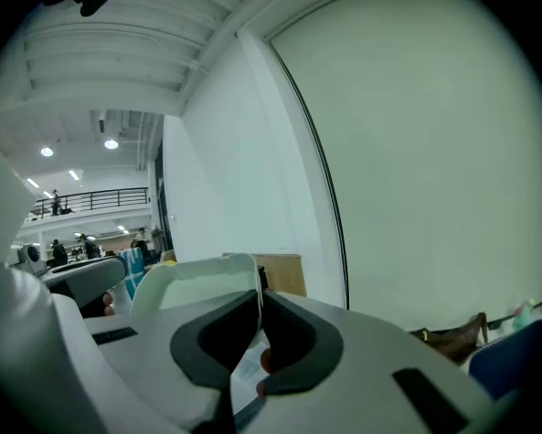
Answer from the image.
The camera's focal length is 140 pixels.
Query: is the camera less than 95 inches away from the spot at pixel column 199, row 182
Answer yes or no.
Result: Yes.
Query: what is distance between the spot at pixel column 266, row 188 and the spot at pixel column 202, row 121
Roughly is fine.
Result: 40 inches.
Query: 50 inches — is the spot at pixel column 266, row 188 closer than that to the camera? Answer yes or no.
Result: Yes.
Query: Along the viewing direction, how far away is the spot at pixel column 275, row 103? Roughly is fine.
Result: 20 inches.
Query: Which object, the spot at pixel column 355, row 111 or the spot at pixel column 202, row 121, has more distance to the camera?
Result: The spot at pixel column 202, row 121.
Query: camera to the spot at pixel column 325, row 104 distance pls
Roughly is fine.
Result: 23 inches.
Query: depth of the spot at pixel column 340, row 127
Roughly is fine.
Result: 22 inches.
